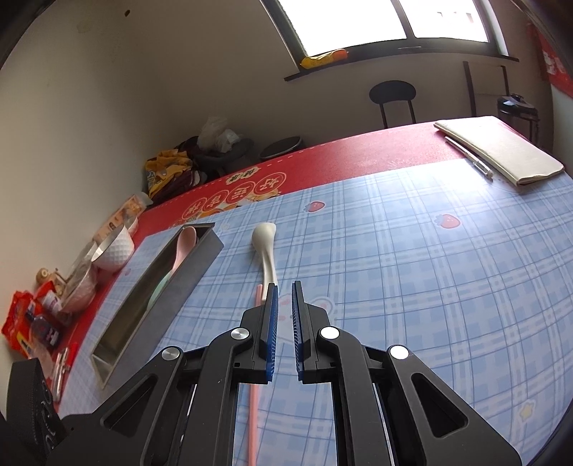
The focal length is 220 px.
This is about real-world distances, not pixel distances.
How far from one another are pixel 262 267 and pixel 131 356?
0.202m

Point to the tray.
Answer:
(158, 294)

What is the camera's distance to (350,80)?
34.59 inches

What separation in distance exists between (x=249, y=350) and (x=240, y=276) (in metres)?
0.197

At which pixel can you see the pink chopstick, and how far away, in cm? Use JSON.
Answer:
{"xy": [255, 394], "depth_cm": 14.6}

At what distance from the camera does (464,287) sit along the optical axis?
135 millimetres

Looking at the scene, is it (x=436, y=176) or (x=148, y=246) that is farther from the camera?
(x=148, y=246)

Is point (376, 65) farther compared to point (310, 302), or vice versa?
point (376, 65)

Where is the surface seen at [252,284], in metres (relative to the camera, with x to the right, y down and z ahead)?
(-0.034, 0.052, 0.247)

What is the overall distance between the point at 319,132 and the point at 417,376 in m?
1.236

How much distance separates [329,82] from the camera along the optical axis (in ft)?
2.996

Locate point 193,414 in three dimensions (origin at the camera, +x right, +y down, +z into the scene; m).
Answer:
(-0.024, 0.047, 0.041)

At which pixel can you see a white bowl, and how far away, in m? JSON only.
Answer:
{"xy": [115, 247], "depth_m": 0.443}

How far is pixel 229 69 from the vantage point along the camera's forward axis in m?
0.936

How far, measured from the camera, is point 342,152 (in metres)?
0.412

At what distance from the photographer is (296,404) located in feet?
0.430

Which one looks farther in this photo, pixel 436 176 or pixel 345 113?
pixel 345 113

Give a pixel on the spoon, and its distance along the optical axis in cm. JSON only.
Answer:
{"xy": [267, 251], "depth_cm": 26.5}

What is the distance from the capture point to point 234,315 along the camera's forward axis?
0.222m

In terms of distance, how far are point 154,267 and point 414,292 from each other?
0.349 metres

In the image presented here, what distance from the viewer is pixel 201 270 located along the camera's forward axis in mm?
295
